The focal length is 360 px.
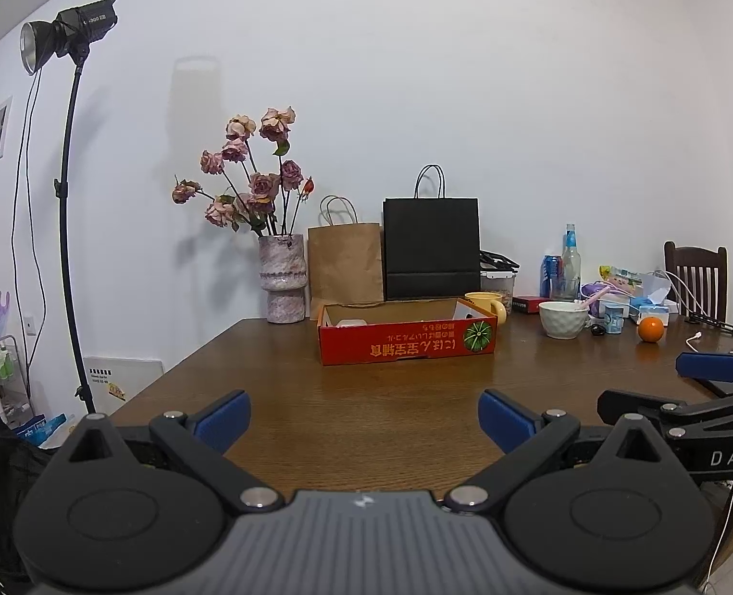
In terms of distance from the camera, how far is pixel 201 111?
0.971 meters

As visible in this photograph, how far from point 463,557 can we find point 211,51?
1370 millimetres

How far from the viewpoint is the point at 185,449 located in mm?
73

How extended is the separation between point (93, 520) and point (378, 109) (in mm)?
1117

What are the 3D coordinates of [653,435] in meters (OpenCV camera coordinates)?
(0.077, 0.037, 0.068)

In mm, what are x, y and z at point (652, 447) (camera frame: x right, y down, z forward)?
(73, 38, 64)

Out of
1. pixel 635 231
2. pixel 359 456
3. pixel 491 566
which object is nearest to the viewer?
pixel 491 566

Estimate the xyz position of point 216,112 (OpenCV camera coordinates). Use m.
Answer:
(-0.482, -0.599, 0.973)

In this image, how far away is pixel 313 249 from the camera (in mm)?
1009

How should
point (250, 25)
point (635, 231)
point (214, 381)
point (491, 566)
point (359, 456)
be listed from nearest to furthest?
point (491, 566) → point (359, 456) → point (214, 381) → point (250, 25) → point (635, 231)

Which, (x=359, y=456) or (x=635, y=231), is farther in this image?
(x=635, y=231)

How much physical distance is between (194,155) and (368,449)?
3.437ft

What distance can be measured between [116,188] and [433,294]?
1.132 metres

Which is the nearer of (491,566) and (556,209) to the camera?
(491,566)

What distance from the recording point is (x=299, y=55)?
0.944m

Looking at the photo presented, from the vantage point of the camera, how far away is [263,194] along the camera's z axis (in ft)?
2.673

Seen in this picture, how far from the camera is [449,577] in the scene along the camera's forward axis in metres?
0.039

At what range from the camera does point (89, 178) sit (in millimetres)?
998

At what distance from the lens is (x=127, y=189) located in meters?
1.010

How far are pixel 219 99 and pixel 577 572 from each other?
49.64 inches

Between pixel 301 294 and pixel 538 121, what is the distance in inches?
36.58

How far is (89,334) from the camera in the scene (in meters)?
1.091
